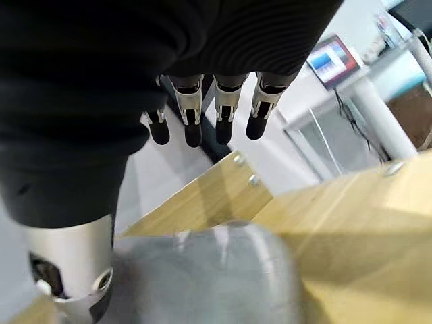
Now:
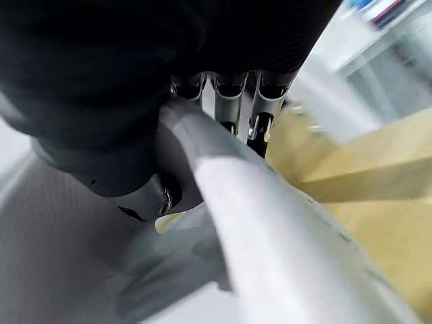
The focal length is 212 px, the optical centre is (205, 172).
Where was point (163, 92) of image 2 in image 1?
on the gripper
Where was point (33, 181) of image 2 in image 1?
out of view
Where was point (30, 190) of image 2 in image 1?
out of view
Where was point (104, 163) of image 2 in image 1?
on the gripper
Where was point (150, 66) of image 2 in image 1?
on the gripper
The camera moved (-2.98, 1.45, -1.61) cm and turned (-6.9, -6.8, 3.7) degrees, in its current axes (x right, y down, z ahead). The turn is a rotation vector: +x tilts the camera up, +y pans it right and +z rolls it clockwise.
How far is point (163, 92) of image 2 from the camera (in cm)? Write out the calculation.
Same point in image 1: it moves with the camera, so can't triangulate
Estimated depth: about 6.4 cm
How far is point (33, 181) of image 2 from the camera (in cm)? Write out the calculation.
Same point in image 1: out of view, so can't triangulate
Estimated depth: about 8.7 cm
